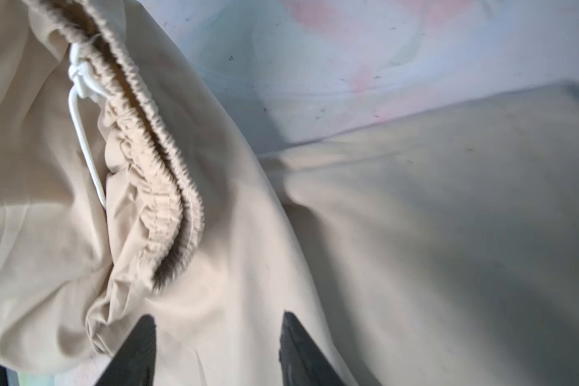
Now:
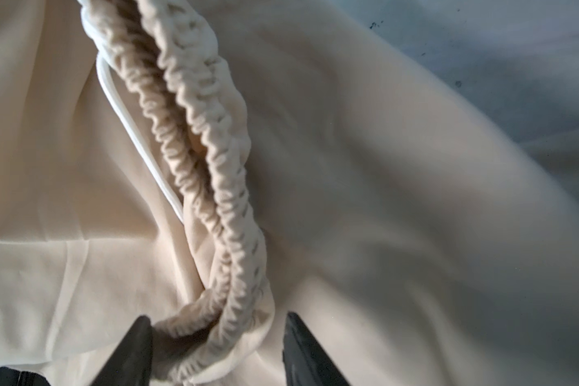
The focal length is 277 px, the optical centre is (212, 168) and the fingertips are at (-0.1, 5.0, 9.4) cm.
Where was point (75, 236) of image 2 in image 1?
[24, 202]
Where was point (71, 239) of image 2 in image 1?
[20, 204]
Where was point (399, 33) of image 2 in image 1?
[243, 68]
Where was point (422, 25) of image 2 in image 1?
[254, 67]
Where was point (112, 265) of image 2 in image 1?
[42, 230]
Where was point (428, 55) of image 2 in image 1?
[255, 88]
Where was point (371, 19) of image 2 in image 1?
[230, 53]
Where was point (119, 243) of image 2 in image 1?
[51, 210]
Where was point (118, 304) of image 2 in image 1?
[47, 258]
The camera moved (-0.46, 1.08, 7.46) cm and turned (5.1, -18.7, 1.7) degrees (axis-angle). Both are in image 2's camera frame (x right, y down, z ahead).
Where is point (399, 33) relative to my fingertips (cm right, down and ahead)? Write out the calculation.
In image 1: (243, 68)
Lens distortion: small
With the camera's turn undone = (243, 68) rotated by (-5.1, 18.7, -1.7) degrees = (336, 85)
Shift in x = 336 − 399 = -63 px
Pixels from centre = 336 − 212 = 124 px
Depth = (focal length × move right − pixels from centre × move ahead) / shift = (277 × (-0.46) − 124 × 7.46) / (-63) = (-127.42 − 925.04) / (-63) = -1052.46 / (-63) = 16.7 cm
Right of the camera ≈ 11.3 cm
Down from the camera ≈ -7.7 cm
From the fingertips = (right, down, depth) − fingertips = (11.3, -7.7, 16.7) − (-0.1, 5.0, 9.4) = (11.4, -12.7, 7.3) cm
If I closed now, would that point be between the fingertips? no
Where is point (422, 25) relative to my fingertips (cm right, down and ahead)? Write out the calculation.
In image 1: (254, 67)
Lens distortion: small
With the camera's turn undone = (254, 67) rotated by (-5.1, 18.7, -1.7) degrees = (349, 82)
Shift in x = 349 − 422 = -73 px
Pixels from centre = 349 − 212 = 137 px
Depth = (focal length × move right − pixels from centre × move ahead) / shift = (277 × (-0.46) − 137 × 7.46) / (-73) = (-127.42 − 1022.02) / (-73) = -1149.44 / (-73) = 15.7 cm
Right of the camera ≈ 11.9 cm
Down from the camera ≈ -7.7 cm
From the fingertips = (right, down, depth) − fingertips = (11.9, -7.7, 15.7) − (-0.1, 5.0, 9.4) = (12.0, -12.7, 6.3) cm
If I closed now, would that point be between the fingertips? no
